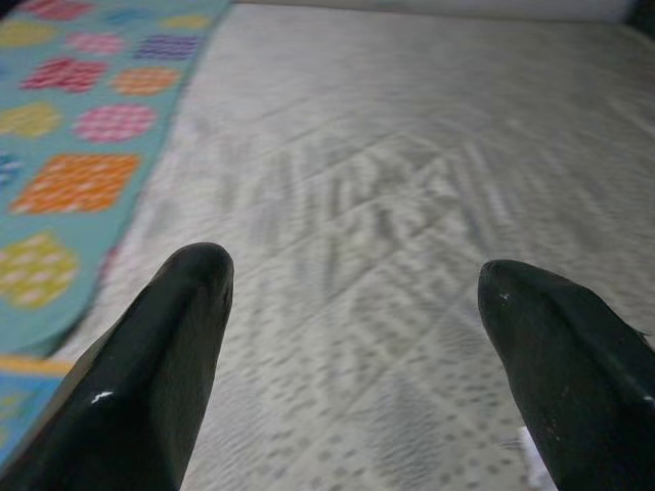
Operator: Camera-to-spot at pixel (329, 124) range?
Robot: It's about 73.4cm away.
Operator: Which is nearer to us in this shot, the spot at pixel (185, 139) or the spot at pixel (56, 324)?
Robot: The spot at pixel (56, 324) is in front.
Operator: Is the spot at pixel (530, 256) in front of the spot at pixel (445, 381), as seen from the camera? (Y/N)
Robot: N
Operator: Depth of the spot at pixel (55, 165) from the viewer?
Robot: About 60.5cm from the camera.
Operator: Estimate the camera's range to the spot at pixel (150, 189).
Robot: Roughly 58.0cm.
